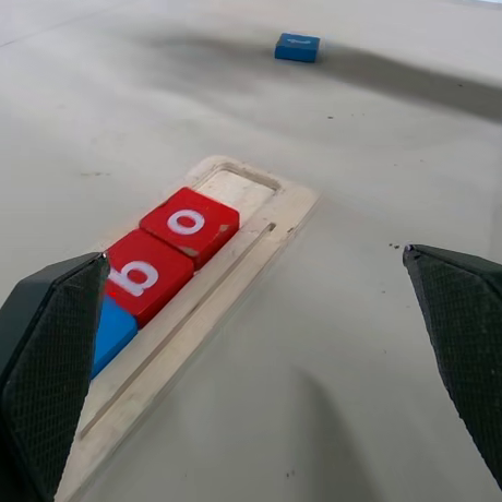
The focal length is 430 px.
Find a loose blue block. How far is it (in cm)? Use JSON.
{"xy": [296, 48], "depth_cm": 32.0}
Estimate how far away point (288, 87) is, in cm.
29.3
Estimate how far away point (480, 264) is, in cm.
8.0
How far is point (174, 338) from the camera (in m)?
0.148
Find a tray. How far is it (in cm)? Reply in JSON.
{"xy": [231, 262], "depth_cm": 17.4}
